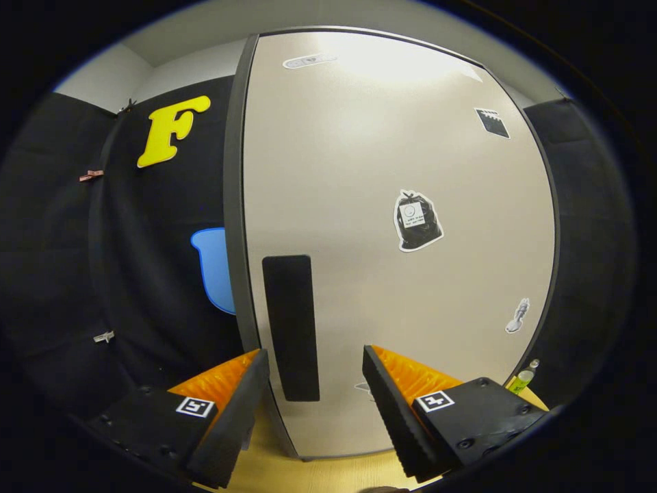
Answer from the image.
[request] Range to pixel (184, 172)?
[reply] 55.9 cm
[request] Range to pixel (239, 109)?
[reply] 16.1 cm
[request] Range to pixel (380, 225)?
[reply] 17.7 cm
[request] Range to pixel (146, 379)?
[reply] 51.3 cm
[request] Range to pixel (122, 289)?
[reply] 52.2 cm
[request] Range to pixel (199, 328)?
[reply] 59.8 cm
